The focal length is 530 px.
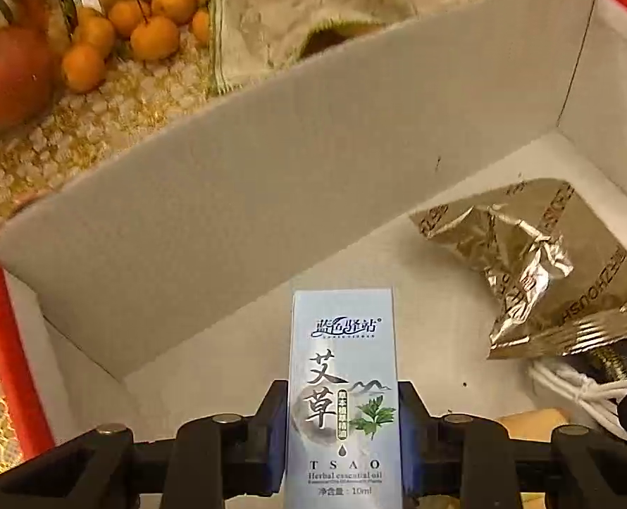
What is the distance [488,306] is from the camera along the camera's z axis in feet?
0.75

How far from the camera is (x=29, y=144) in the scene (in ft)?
1.07

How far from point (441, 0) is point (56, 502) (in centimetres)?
34.5

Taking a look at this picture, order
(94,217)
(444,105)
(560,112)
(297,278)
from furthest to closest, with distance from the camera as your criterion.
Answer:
(560,112), (297,278), (444,105), (94,217)

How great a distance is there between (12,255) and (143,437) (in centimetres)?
9.8

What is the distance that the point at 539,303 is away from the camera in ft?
0.60

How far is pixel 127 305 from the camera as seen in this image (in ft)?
0.64

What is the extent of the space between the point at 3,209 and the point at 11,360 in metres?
0.22

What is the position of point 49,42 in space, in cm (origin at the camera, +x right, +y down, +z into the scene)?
(-19.3, -15.4, 32.7)

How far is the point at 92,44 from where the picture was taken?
1.122 feet

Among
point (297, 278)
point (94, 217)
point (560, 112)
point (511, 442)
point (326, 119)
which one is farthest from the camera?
point (560, 112)

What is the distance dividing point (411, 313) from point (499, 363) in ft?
0.15

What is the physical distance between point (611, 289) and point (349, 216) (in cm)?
11.8

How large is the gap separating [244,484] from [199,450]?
0.054ft

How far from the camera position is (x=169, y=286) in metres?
0.20

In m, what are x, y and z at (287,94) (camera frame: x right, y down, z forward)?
(-0.009, -0.052, 0.166)

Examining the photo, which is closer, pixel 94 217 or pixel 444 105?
pixel 94 217

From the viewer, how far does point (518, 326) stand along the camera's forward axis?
0.18 m

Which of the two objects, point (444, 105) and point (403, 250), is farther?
point (403, 250)

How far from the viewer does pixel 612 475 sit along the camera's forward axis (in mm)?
75

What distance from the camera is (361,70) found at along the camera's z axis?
6.86 inches

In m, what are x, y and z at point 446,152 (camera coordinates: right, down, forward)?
(0.062, -0.048, 0.239)

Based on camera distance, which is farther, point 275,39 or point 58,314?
point 275,39
